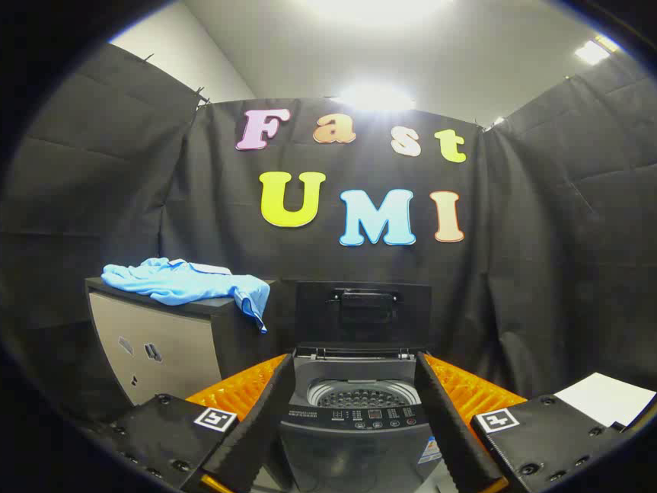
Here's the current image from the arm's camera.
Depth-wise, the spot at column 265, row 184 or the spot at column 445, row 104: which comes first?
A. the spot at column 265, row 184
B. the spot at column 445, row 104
A
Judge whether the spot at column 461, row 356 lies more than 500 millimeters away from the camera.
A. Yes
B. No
A
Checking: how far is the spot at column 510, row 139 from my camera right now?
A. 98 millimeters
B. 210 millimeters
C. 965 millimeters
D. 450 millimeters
C
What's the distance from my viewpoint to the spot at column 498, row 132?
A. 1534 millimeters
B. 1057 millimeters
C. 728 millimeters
B
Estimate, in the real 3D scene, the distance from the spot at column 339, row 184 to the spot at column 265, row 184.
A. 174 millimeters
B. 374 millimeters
B
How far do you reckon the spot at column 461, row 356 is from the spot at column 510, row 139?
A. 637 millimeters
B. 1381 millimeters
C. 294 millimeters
B
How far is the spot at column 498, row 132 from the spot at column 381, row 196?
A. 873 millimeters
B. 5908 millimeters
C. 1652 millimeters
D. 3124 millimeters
A
